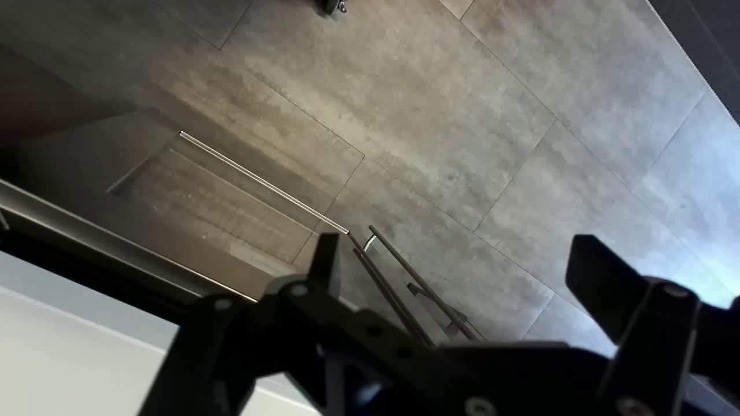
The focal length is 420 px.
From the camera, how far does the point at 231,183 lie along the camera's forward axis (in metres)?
1.14

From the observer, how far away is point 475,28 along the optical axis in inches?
48.45

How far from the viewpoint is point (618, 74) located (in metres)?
1.42

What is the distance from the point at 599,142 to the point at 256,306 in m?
1.61

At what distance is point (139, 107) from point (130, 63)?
10.1 cm

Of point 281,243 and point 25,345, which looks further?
point 281,243

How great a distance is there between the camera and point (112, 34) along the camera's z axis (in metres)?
1.00

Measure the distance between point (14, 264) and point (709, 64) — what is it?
1.90 meters

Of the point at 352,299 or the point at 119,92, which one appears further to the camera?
the point at 352,299

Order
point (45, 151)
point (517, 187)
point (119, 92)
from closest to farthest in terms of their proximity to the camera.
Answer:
point (45, 151), point (119, 92), point (517, 187)

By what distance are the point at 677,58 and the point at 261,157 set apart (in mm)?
1445

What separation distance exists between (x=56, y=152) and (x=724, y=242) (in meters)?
2.27

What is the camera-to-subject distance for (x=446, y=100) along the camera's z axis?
126.4cm

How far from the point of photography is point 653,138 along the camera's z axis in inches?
60.59

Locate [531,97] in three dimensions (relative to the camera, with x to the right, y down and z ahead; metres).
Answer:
(0.502, -0.357, 1.350)

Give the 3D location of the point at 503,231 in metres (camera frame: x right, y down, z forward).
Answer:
(0.448, 0.076, 1.461)

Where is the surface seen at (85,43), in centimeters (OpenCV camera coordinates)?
(-67.0, -38.7, 98.9)

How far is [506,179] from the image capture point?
1406 millimetres

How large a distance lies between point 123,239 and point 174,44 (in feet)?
2.84

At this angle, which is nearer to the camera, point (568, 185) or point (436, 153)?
point (436, 153)

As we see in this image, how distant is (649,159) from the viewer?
5.122ft

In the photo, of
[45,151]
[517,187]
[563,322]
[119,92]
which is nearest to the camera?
[45,151]

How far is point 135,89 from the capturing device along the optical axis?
1.03 meters
